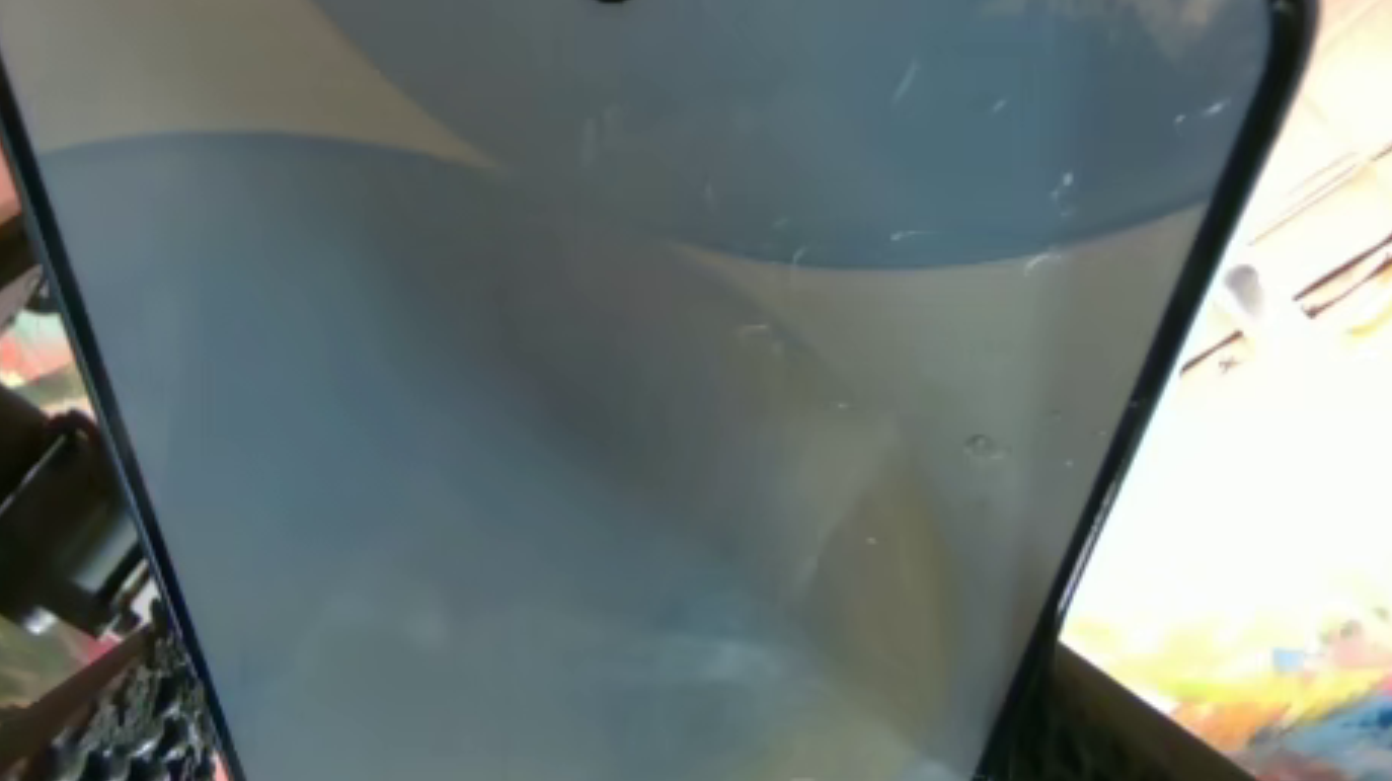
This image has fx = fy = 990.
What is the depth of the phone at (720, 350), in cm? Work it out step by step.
Physical span ≈ 7.9 cm
Endpoints: (77, 350), (1177, 350)
Span in the image = 1177 - 77 = 1100 px
Distance from the camera = focal length * physical span / span in the image = 990 * 7.9 / 1100 = 7.1 cm
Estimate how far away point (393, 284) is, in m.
0.070
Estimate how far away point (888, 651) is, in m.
0.085
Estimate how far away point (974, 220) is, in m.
0.066
